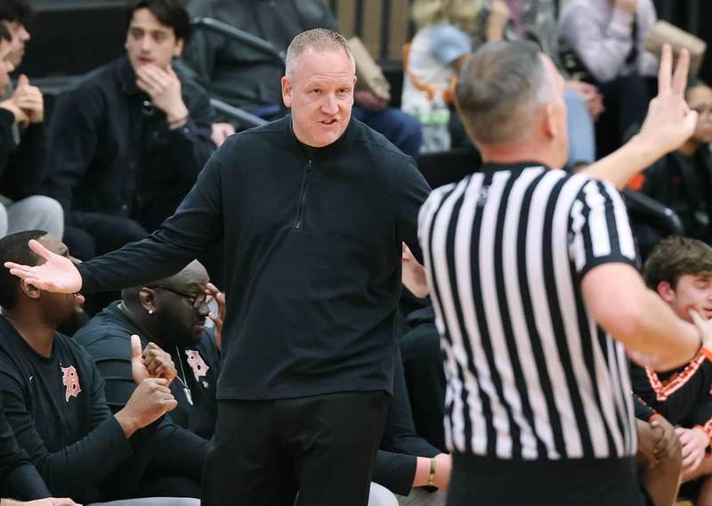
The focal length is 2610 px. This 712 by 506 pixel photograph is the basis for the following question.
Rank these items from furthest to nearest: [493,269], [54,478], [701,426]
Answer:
[701,426]
[54,478]
[493,269]

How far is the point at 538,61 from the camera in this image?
528 centimetres

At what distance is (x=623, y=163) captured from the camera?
18.5 ft

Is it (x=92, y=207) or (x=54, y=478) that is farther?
(x=92, y=207)

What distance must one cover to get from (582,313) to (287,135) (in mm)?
2137

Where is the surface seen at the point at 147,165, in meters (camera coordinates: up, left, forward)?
(0.41, 0.98, 12.20)

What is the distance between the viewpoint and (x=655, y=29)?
16516 millimetres

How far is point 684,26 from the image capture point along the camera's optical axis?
1986 centimetres

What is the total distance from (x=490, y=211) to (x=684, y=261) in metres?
4.89

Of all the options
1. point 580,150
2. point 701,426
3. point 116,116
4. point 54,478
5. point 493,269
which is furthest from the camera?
point 580,150

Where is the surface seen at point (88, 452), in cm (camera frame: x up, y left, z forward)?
(-61, 82, 800)

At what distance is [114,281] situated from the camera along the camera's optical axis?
7004 millimetres

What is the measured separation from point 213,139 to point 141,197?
22.8 inches

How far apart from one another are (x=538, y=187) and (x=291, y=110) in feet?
6.95

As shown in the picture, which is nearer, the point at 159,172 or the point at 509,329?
the point at 509,329

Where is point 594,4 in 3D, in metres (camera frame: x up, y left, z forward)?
(1.62, -1.55, 17.02)

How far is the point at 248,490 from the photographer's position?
22.4ft

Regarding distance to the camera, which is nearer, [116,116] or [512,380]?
[512,380]

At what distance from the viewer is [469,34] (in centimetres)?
1631

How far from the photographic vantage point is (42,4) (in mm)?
15937

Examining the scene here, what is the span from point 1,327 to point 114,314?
1.31m

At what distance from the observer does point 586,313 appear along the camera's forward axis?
507 centimetres

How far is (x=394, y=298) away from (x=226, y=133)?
6.14 meters
